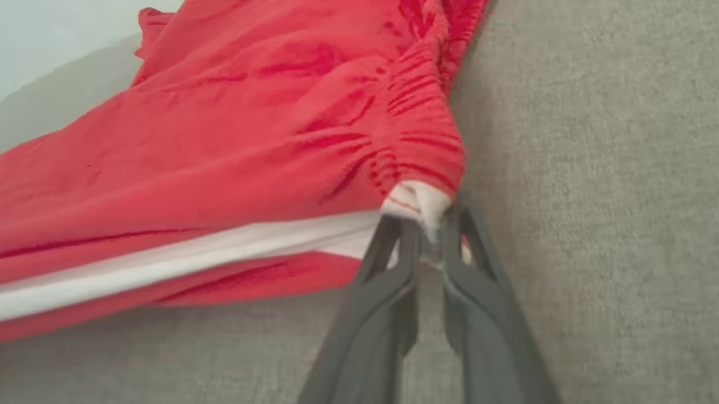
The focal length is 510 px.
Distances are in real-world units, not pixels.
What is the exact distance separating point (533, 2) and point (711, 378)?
0.530 ft

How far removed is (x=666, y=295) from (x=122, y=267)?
6.00 inches

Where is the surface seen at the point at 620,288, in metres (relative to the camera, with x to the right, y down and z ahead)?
(0.064, 0.021, 0.117)

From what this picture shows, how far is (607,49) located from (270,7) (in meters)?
0.201

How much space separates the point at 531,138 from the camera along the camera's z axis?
156 millimetres

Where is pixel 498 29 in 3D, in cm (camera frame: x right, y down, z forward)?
(5.7, -7.2, 20.3)

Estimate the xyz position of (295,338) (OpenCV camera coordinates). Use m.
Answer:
(-0.019, 0.041, 0.160)

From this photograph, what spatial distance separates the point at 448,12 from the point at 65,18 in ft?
2.433

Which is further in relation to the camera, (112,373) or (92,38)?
(92,38)

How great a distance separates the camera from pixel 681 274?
111 mm

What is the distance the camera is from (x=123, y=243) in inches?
6.58

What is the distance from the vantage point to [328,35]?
8.82 inches

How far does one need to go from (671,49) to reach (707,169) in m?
0.052

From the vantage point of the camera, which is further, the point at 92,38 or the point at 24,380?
the point at 92,38

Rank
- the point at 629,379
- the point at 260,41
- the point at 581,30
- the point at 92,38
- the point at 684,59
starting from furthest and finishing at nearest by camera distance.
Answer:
the point at 92,38
the point at 260,41
the point at 581,30
the point at 684,59
the point at 629,379

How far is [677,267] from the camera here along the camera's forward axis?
0.112 meters

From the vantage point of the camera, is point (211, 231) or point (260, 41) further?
point (260, 41)

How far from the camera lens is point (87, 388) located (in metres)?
0.194

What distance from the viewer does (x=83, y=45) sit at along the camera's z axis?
81.1 cm

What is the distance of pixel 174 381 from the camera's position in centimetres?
17.4

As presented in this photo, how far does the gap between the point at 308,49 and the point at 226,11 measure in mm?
124

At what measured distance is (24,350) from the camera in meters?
0.226

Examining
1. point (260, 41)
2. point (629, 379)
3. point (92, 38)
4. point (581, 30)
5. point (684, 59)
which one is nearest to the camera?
point (629, 379)
